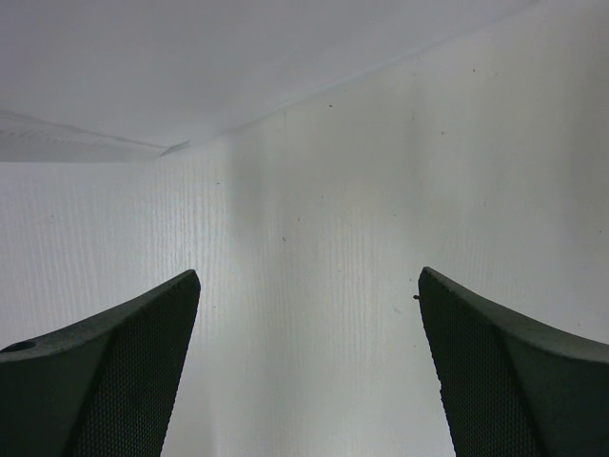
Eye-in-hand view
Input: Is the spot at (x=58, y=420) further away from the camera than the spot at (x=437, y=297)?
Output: no
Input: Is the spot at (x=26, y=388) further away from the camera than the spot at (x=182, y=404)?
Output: no
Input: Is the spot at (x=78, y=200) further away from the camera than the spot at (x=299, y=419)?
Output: no
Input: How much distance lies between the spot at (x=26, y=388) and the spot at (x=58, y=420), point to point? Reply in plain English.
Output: About 1.2 cm.
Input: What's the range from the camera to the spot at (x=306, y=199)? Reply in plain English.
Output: Roughly 30.0 cm.
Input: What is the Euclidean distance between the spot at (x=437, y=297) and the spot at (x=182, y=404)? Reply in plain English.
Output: About 26.6 cm, straight-line.
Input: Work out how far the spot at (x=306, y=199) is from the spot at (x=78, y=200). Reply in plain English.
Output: Roughly 17.0 cm in a straight line.
